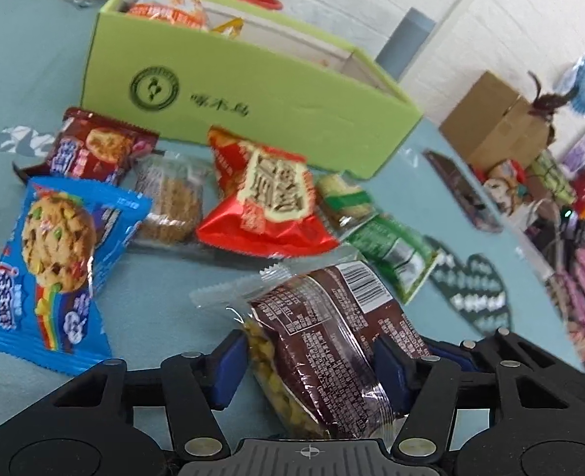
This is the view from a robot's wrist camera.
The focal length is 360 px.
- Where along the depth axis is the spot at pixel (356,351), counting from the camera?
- 13.9 centimeters
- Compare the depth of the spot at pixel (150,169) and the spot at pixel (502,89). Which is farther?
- the spot at pixel (502,89)
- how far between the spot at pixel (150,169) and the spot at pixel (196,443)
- 17.0 centimeters
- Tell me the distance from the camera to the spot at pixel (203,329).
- 17.9 centimeters
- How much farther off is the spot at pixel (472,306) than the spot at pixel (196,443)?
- 25.0 centimeters
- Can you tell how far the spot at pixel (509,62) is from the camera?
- 80.7 centimeters
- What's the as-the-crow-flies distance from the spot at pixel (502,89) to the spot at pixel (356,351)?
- 93.2 centimeters
